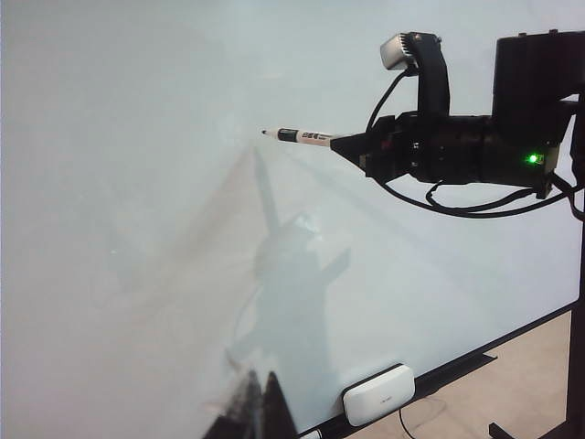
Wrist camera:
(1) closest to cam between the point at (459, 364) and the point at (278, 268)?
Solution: The point at (278, 268).
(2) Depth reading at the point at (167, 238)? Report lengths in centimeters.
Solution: 51 cm.
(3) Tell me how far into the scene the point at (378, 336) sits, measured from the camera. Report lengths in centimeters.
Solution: 69 cm.
